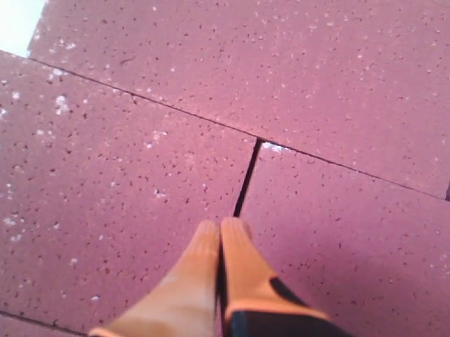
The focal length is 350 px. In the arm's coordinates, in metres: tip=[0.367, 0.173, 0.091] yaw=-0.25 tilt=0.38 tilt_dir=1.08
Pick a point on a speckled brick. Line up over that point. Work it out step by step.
Speckled brick: at (355, 241)
Spot straight below the gripper: (209, 216)
Gap right in the picture ≈ 0.080 m
Gap up in the picture ≈ -0.014 m
Picture right, in the arm's axes = (cos(yaw), sin(yaw)) = (cos(-0.25), sin(-0.25)) = (0.969, -0.247)
Picture up, in the arm's axes = (-sin(yaw), cos(yaw)) = (0.247, 0.969)
Move = gap right · picture right + gap up · picture up = 0.080 · (0.969, -0.247) + (-0.014) · (0.247, 0.969) = (0.074, -0.033) m
New position = tip + move = (0.367, 0.173) + (0.074, -0.033) = (0.441, 0.140) m
Distance to move = √(0.074² + (-0.033)²) = 0.081 m
Lined up already (within 0.02 m)? 0.081 ≥ 0.02, so no
